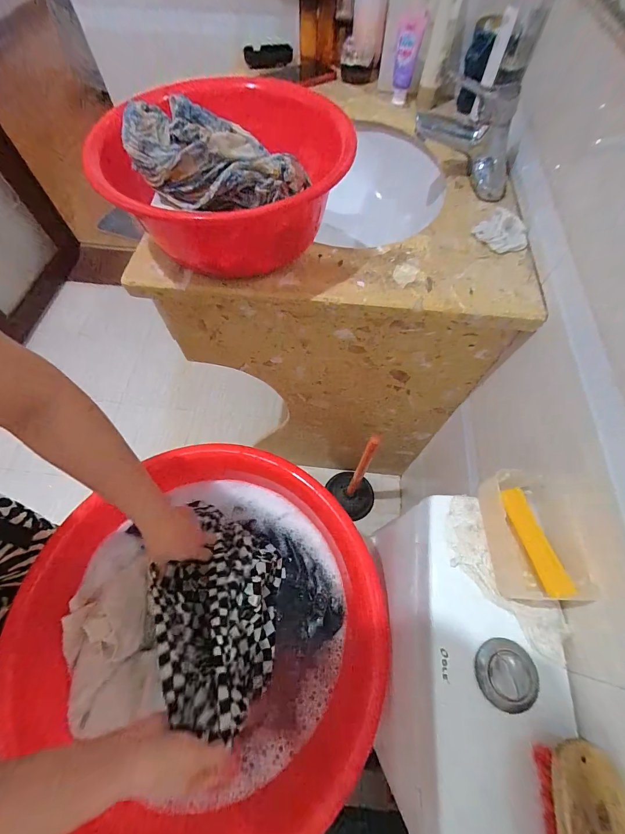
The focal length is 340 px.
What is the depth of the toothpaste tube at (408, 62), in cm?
62.5
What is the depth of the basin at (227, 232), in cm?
45.0
